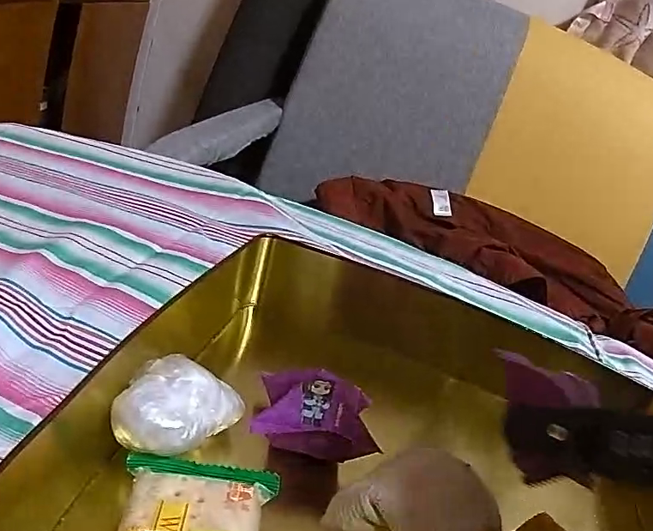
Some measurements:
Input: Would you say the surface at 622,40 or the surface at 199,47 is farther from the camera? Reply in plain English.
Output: In this photo, of the surface at 622,40 and the surface at 199,47, the more distant one is the surface at 199,47.
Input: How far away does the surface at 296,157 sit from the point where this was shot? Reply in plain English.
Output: The distance from the camera to the surface at 296,157 is 100.8 cm.
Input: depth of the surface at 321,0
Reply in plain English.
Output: In this image, the depth of the surface at 321,0 is roughly 102.6 cm.
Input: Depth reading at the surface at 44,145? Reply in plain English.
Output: The image puts the surface at 44,145 at a depth of 51.7 cm.
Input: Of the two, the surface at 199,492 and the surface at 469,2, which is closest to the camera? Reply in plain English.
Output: Between the surface at 469,2 and the surface at 199,492, the nearer to the camera turns out to be the surface at 199,492.
